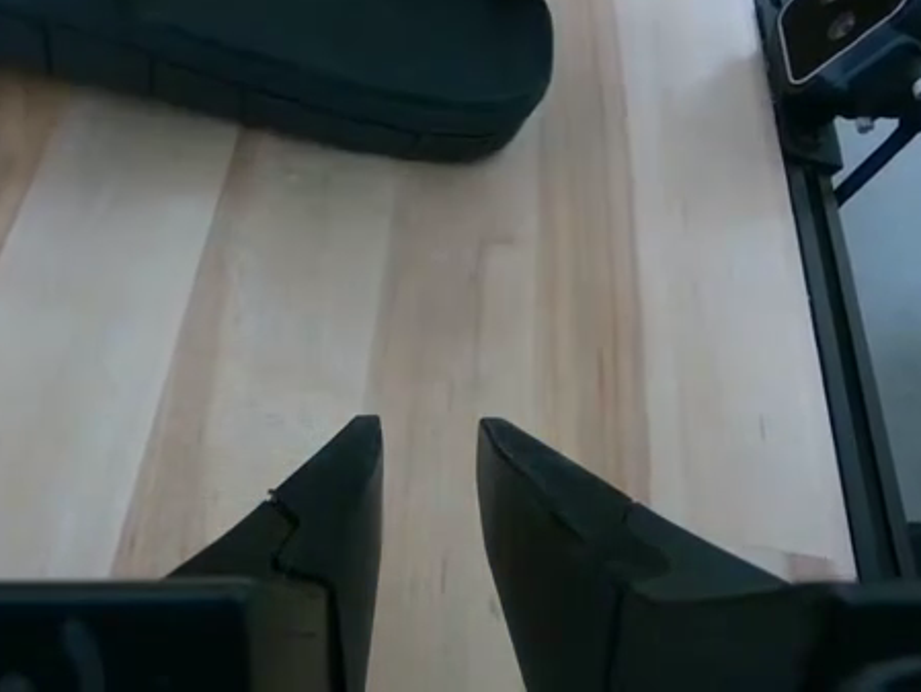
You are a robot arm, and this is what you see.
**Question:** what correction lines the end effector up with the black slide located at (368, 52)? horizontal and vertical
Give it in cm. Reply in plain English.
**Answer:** Roughly 1.1 cm left and 6.4 cm up.

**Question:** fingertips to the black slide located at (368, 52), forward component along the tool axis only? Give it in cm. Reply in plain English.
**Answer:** Around 9.6 cm to go.

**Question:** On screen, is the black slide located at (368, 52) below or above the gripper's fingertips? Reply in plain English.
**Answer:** The black slide located at (368, 52) appears above the gripper's fingertips in the photo.

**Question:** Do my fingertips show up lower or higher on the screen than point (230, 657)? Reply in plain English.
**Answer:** The fingertips are higher in the frame.

